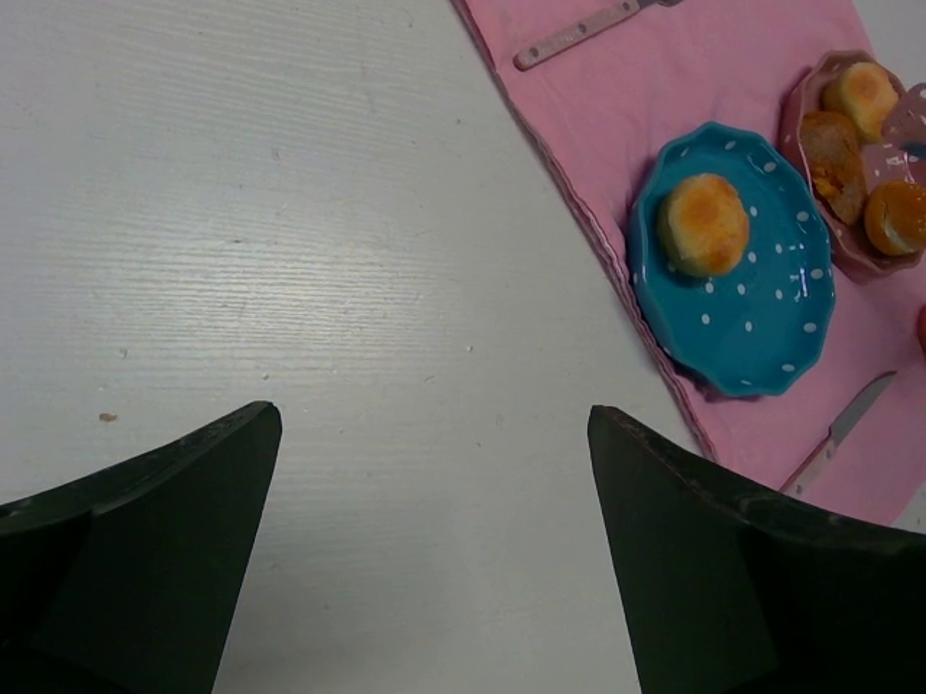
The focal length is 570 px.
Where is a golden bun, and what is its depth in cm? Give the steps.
Position in the image: (702, 227)
Edge pixels: (683, 181), (723, 273)
Span in pixels = √((723 − 683)² + (273 − 181)²) = 100 px
True span ≈ 6.5 cm
Depth = focal length × true span / span in pixels = 570 × 6.5 / 100 = 37.0 cm
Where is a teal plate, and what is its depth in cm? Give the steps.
Position in the image: (747, 328)
Edge pixels: (671, 143), (791, 384)
Span in pixels = √((791 − 671)² + (384 − 143)²) = 269 px
True span ≈ 19.2 cm
Depth = focal length × true span / span in pixels = 570 × 19.2 / 269 = 40.7 cm
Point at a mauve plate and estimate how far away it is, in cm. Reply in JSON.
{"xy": [863, 263], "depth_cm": 45.9}
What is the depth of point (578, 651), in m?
0.342
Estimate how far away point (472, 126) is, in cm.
34.7
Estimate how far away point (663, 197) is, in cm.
38.7
